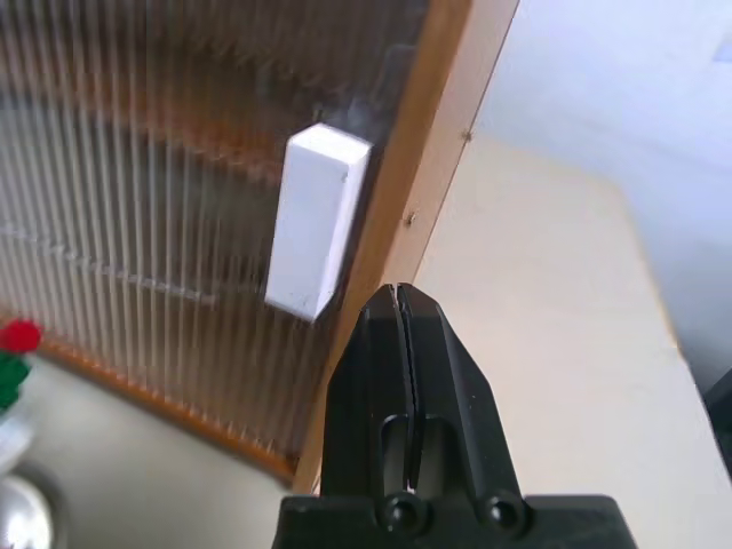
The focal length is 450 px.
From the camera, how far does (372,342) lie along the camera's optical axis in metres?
0.082

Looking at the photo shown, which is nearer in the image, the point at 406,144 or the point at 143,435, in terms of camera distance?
the point at 406,144

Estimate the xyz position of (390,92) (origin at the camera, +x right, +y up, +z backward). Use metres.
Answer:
(0.007, 0.044, -0.110)

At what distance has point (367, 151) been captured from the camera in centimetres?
11.6

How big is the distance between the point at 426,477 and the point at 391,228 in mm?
83

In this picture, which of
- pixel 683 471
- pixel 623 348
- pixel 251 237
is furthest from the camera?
pixel 623 348

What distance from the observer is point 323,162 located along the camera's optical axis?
0.360 feet

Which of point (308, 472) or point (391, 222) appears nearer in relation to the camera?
point (391, 222)

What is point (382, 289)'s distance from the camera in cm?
10.3

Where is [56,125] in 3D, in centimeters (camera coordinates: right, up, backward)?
(-12.1, 5.9, -17.7)

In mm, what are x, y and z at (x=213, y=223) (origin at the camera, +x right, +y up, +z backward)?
(-56, 19, -173)

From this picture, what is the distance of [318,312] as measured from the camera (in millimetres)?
155

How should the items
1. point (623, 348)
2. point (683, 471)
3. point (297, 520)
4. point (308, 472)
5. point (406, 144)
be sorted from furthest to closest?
1. point (623, 348)
2. point (683, 471)
3. point (308, 472)
4. point (406, 144)
5. point (297, 520)

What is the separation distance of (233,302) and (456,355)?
13.2cm

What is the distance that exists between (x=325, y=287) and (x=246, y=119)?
6.0 centimetres

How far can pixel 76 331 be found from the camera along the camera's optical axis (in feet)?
0.808

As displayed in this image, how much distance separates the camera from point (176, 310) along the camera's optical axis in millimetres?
208

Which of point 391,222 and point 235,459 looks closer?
point 391,222

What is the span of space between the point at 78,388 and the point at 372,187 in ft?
0.739

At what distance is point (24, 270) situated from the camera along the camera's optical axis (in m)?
0.232

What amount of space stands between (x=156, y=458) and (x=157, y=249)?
0.121 meters

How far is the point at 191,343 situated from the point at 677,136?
0.785 m

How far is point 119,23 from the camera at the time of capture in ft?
0.480
